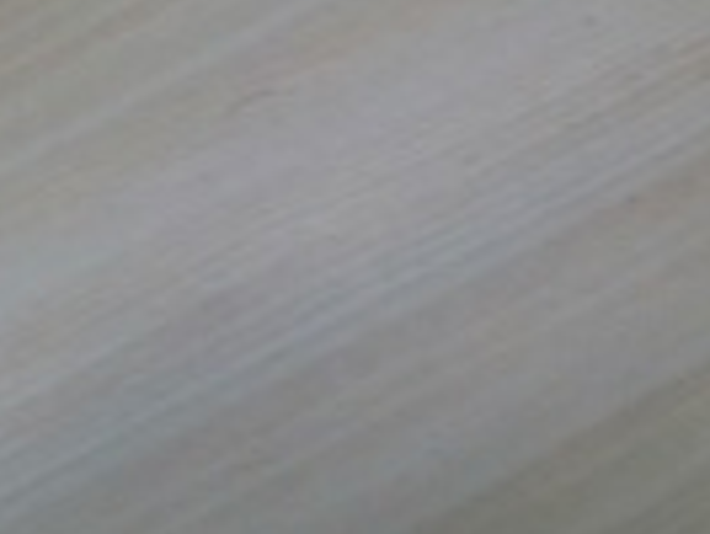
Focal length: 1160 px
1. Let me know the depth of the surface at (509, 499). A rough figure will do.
16 centimeters.
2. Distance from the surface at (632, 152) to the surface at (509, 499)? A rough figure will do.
6 centimeters.
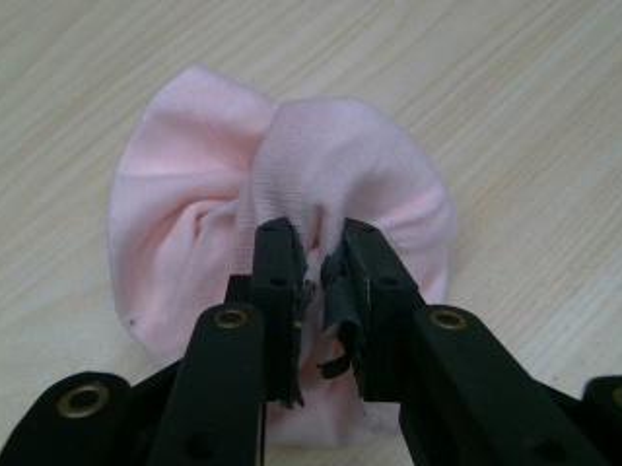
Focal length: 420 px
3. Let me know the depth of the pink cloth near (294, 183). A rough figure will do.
11 centimeters.
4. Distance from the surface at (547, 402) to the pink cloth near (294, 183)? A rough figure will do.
8 centimeters.
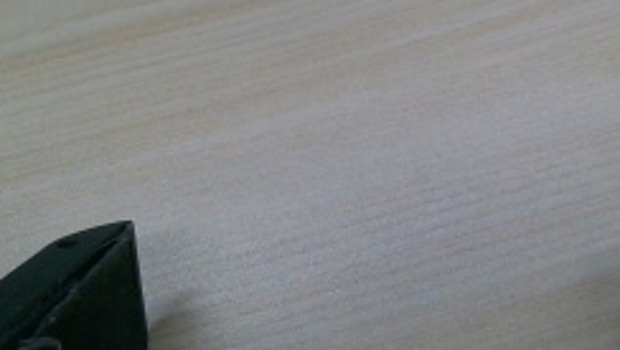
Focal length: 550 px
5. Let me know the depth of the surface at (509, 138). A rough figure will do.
11 centimeters.
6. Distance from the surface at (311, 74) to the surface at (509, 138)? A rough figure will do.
5 centimeters.
